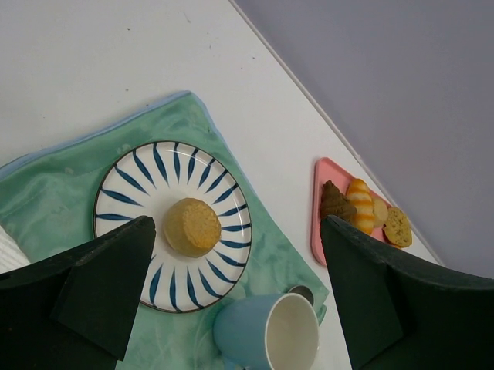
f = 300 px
Fingertips to the ridged yellow pastry at pixel [191, 225]: how far? A rough figure will do. -> 18 cm
